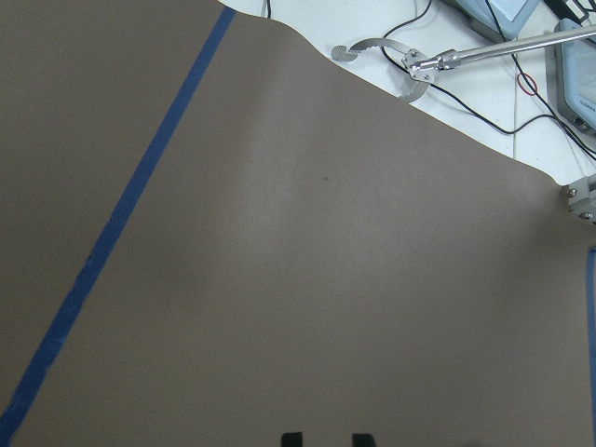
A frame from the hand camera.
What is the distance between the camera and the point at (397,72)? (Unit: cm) 57.2 cm
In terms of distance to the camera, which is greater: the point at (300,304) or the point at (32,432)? The point at (300,304)
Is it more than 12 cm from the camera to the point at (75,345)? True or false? True
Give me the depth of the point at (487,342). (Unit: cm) 33.6 cm
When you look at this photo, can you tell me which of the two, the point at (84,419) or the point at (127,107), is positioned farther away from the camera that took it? The point at (127,107)
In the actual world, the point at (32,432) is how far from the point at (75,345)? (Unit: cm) 4.4 cm
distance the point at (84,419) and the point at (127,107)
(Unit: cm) 19.3 cm
